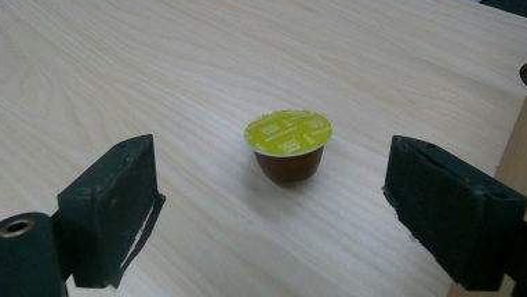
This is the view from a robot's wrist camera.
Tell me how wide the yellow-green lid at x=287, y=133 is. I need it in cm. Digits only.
5.1

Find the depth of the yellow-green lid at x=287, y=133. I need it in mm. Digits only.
180

